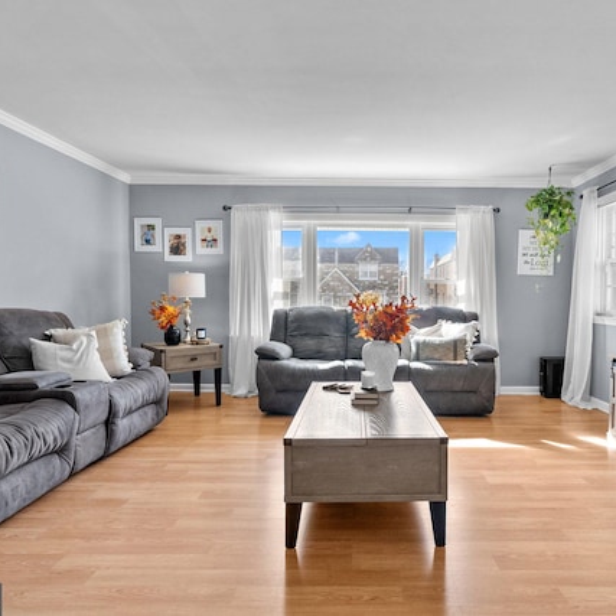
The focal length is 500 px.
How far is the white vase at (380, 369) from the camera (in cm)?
314.5
